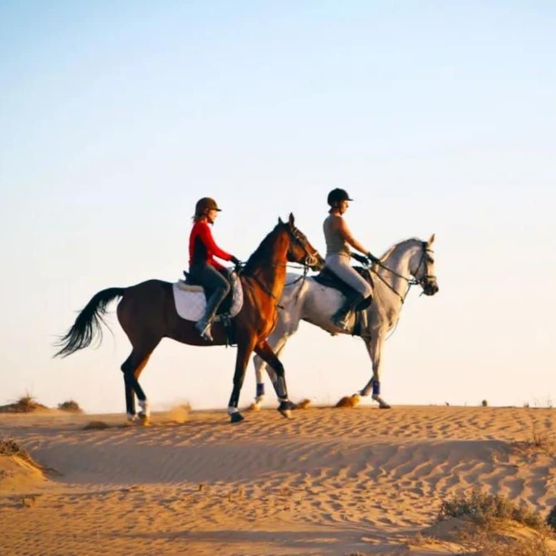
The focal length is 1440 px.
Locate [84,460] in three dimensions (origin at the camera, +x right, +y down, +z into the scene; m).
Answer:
(-2.69, 2.54, 20.02)

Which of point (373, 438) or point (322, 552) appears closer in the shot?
point (322, 552)

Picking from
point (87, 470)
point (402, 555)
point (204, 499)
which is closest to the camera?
point (402, 555)

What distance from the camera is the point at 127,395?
21625 millimetres

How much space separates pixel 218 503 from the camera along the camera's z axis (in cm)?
1625

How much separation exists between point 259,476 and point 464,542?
202 inches

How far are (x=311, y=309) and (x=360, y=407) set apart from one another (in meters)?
2.02

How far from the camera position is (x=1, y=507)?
16.6m

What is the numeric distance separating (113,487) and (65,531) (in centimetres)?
297

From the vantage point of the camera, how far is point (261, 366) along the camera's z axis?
22.4m

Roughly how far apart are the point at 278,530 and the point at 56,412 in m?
13.0

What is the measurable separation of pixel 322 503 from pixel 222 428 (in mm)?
4911

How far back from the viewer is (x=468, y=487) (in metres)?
17.4

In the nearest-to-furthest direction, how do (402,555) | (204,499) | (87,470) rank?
(402,555) → (204,499) → (87,470)

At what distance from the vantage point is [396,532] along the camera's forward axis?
47.0ft

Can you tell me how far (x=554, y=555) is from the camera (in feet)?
41.3

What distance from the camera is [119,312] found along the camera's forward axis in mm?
21375

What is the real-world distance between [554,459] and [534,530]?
4563mm

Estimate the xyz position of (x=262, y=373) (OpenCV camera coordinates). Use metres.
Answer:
(-0.24, 1.50, 22.55)

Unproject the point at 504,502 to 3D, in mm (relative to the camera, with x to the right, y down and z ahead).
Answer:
(2212, 2195, 14078)

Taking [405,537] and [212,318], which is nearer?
[405,537]

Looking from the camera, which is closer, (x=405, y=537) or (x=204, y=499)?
(x=405, y=537)

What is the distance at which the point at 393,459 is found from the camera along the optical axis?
18.6 meters
